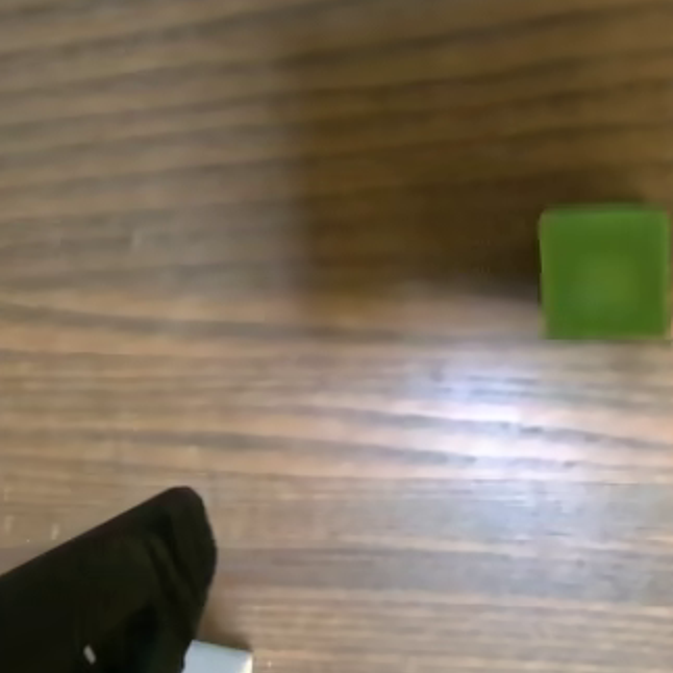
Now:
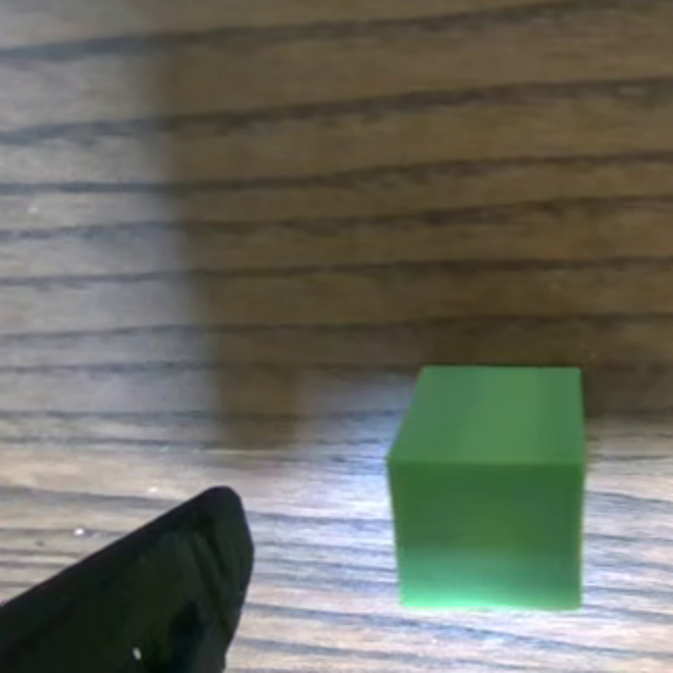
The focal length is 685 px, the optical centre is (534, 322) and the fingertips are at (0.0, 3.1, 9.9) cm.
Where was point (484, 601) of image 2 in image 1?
[603, 330]
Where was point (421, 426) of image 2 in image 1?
[554, 216]
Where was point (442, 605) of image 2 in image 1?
[574, 335]
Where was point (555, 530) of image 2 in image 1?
[646, 272]
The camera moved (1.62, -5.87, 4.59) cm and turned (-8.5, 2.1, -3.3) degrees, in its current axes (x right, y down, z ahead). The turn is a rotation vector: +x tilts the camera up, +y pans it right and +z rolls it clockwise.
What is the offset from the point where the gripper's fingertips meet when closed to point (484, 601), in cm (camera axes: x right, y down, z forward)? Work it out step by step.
Same point in image 1: (603, 330)
Lens distortion: small
Without the rotation = (603, 330) rotated by (8.5, -2.1, 3.3) degrees = (581, 231)
Disparity in y = 231 - 601 = -370 px
Pixels from centre = 231 - 322 = -91 px
Depth = (focal length × move down - pixels from centre × move ahead) / disparity = (685 × (-5.87) - (-91) × 4.59) / (-370) = (-4020.95 - (-417.69)) / (-370) = -3603.26 / (-370) = 9.7 cm
Right of the camera = (x - centre x) × depth / focal length = (484 - 534) × 9.7 / 685 = -0.7 cm
Down from the camera = (y - centre y) × depth / focal length = (601 - 322) × 9.7 / 685 = 4.0 cm
From the fingertips = (right, down, depth) - fingertips = (-0.7, 4.0, 9.7) - (0.0, 3.1, 9.9) = (-0.7, 0.9, -0.2) cm
Between the fingers? yes
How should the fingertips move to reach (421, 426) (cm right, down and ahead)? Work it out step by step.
Same point in image 1: (554, 216)
Lens distortion: small
Without the rotation = (554, 216) rotated by (8.5, -2.1, 3.3) degrees = (538, 109)
Disparity in y = 109 - 426 = -317 px
Pixels from centre = 109 - 322 = -213 px
Depth = (focal length × move down - pixels from centre × move ahead) / disparity = (685 × (-5.87) - (-213) × 4.59) / (-317) = (-4020.95 - (-977.67)) / (-317) = -3043.28 / (-317) = 9.6 cm
Right of the camera = (x - centre x) × depth / focal length = (421 - 534) × 9.6 / 685 = -1.6 cm
Down from the camera = (y - centre y) × depth / focal length = (426 - 322) × 9.6 / 685 = 1.5 cm
From the fingertips = (right, down, depth) - fingertips = (-1.6, 1.5, 9.6) - (0.0, 3.1, 9.9) = (-1.6, -1.6, -0.3) cm
Between the fingers? maybe
